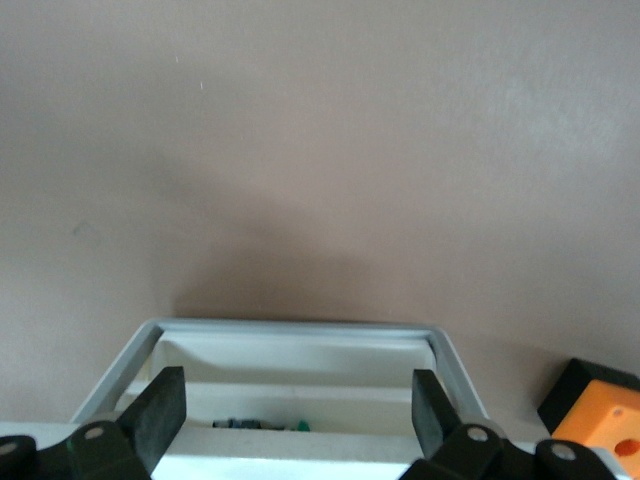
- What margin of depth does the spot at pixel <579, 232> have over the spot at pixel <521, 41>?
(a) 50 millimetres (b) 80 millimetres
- a
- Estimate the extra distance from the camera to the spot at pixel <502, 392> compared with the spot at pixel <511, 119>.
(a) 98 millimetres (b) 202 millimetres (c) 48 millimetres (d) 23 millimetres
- a
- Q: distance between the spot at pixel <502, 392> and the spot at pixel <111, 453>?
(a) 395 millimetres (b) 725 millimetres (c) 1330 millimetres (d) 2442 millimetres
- a
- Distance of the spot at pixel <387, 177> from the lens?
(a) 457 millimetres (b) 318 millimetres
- b
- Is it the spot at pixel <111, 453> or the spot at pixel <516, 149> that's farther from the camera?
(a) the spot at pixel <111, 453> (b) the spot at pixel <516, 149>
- b
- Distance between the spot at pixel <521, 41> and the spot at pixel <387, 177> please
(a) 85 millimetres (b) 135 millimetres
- b
